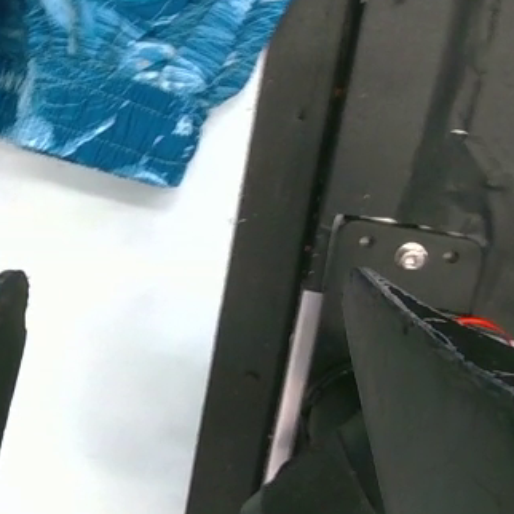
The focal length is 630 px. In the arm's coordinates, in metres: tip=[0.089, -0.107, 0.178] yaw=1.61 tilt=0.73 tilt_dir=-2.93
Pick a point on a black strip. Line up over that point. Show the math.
Black strip: at (308, 53)
Going straight down, the gripper lands at: (243, 188)
Error right in the image ≈ 0.032 m
Error up in the image ≈ 0.068 m
Image right, in the arm's axes = (cos(yaw), sin(yaw)) = (cos(1.61), sin(1.61)) = (-0.039, 0.999)
Image up, in the arm's axes = (-sin(yaw), cos(yaw)) = (-0.999, -0.039)
Move = error right · image right + error up · image up = 0.032 · (-0.039, 0.999) + 0.068 · (-0.999, -0.039) = (-0.069, 0.029) m
Goal = tip + move = (0.089, -0.107) + (-0.069, 0.029) = (0.020, -0.078) m
Distance to move = √((-0.069)² + 0.029²) = 0.075 m
Lined up before the move (within 0.02 m)? 0.075 ≥ 0.02, so no
